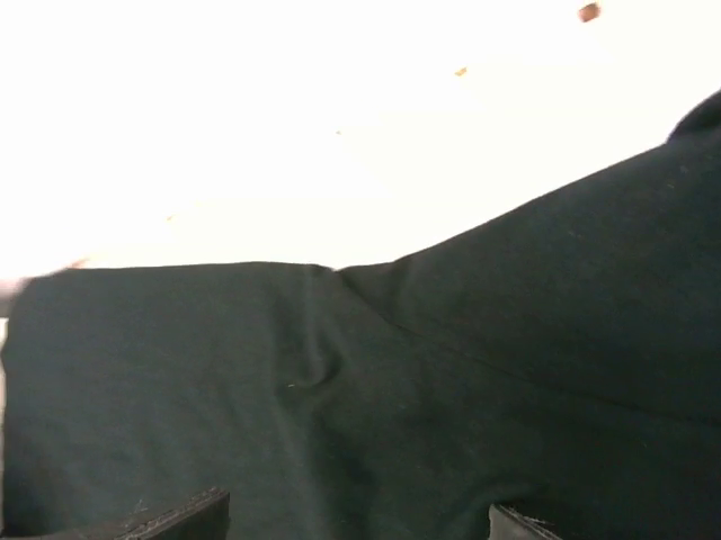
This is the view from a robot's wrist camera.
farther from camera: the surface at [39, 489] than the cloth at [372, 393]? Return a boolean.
true
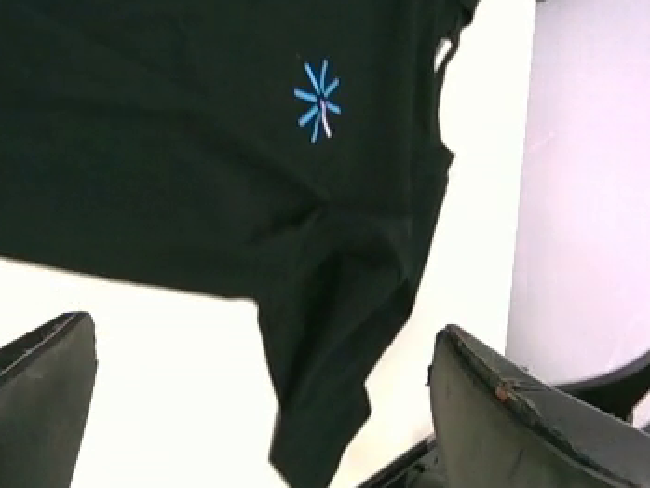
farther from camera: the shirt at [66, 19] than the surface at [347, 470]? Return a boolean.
false
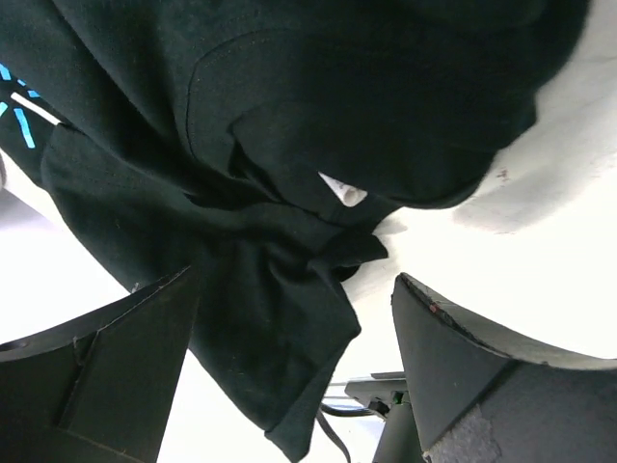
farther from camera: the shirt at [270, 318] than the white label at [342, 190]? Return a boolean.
true
